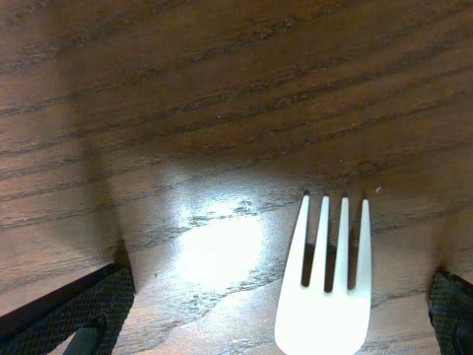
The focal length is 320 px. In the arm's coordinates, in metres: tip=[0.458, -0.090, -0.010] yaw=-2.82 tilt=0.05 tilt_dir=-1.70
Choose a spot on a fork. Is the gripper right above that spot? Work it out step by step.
Fork: pixel (321, 326)
Spot straight below the gripper: (277, 291)
Gap right in the picture ~ 0.014 m
Gap up in the picture ~ -0.014 m
Picture right, in the arm's axes = (cos(yaw), sin(yaw)) = (cos(-2.82), sin(-2.82)) = (-0.949, -0.316)
Picture up, in the arm's axes = (-sin(yaw), cos(yaw)) = (0.316, -0.949)
Move = gap right * picture right + gap up * picture up = 0.014 * (-0.949, -0.316) + (-0.014) * (0.316, -0.949) = (-0.018, 0.009) m
Goal = tip + move = (0.458, -0.090) + (-0.018, 0.009) = (0.440, -0.081) m
Distance to move = sqrt((-0.018)**2 + 0.009**2) = 0.02012 m
Lined up (within 0.02 m)? 0.02012 >= 0.02, so no
